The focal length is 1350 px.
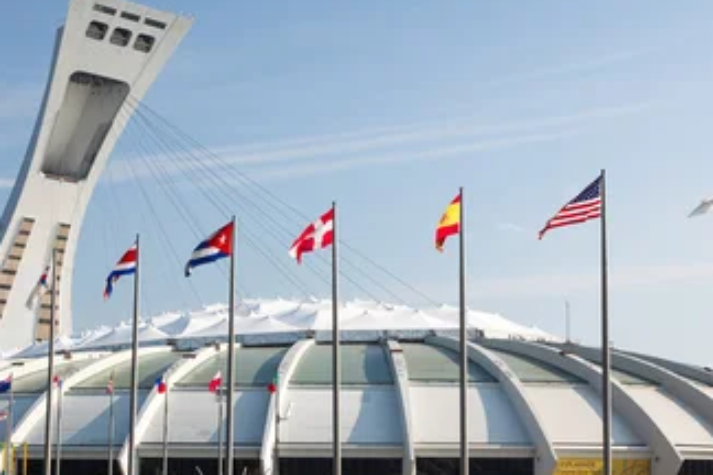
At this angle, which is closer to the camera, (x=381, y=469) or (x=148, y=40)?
(x=381, y=469)

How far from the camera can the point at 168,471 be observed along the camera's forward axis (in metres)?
49.3

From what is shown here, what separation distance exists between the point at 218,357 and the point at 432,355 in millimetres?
9100

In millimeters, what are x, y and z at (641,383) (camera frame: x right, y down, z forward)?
(11258, 5791, 53370)

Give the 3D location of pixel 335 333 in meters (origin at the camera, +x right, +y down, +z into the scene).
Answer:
(-0.33, 1.50, 21.03)

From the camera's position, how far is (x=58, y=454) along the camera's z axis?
1764 inches

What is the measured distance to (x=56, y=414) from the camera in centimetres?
5091

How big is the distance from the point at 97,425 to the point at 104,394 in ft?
9.54

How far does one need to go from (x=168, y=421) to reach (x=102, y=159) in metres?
23.1

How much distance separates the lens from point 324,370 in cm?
5390

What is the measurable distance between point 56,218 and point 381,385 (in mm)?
23589

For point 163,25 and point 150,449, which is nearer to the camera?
point 150,449

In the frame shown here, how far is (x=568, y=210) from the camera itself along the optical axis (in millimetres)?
20181

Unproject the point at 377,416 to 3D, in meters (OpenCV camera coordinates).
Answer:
(0.77, 6.63, 49.59)

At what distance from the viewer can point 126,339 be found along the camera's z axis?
221ft

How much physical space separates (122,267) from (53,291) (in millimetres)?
1396

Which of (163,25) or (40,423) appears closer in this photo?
(40,423)

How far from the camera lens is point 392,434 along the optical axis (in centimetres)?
4842

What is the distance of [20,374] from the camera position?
5774 centimetres

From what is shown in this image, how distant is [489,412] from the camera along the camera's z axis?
1941 inches

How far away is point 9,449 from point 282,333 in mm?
19364
